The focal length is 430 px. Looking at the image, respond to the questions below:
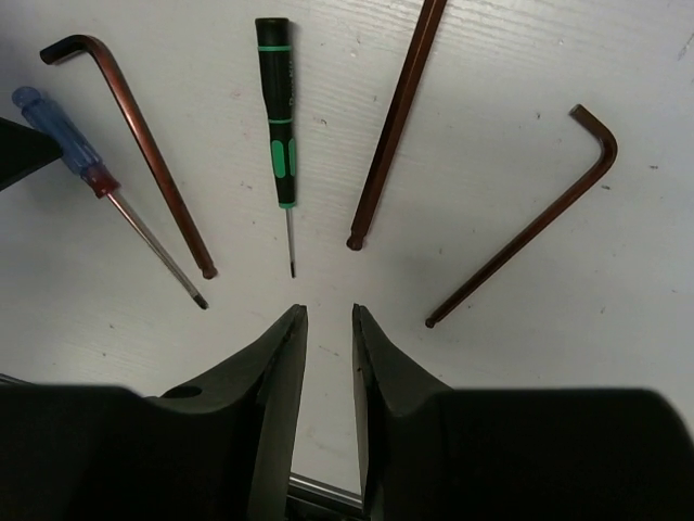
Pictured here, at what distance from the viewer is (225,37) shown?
22.2 cm

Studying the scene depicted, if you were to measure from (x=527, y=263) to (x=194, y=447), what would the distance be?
229mm

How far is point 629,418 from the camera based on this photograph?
0.033 meters

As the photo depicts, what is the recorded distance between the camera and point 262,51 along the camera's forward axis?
0.682ft

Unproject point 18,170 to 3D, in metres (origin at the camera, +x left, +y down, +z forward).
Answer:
(0.177, -0.052, 0.227)

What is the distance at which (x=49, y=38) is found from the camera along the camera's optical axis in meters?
0.241

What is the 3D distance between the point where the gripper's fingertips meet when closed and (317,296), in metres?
0.135

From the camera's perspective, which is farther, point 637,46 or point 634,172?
point 634,172

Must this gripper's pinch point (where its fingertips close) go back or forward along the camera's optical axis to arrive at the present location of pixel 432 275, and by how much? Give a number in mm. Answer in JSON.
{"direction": "forward", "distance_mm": 110}

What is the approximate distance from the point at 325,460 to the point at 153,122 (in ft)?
0.941

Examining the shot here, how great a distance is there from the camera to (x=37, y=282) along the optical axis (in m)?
0.332

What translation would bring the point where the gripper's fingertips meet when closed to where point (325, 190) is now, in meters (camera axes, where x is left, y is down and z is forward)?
(0.006, -0.061, 0.099)

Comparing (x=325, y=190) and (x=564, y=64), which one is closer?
(x=564, y=64)

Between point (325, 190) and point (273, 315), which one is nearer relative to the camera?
point (325, 190)

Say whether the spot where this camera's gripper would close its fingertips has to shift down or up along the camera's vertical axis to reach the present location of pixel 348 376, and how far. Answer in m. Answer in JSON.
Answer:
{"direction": "down", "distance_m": 0.062}

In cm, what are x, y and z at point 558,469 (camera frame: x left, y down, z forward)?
(-1.5, 1.5, 3.0)

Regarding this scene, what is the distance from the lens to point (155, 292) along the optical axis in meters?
0.311

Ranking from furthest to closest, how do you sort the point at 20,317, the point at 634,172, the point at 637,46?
the point at 20,317, the point at 634,172, the point at 637,46

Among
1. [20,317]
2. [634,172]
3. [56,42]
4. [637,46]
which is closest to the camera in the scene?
[637,46]

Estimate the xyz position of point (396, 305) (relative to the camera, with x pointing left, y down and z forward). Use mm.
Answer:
(-32, 25, 274)

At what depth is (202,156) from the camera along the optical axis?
25.5cm

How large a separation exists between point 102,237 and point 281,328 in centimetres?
23.9

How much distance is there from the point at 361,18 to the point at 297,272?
0.491 ft

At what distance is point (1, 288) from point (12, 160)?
175 millimetres

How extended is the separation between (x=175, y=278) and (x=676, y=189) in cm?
30.5

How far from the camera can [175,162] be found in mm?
261

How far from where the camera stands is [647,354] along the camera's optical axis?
25.2 cm
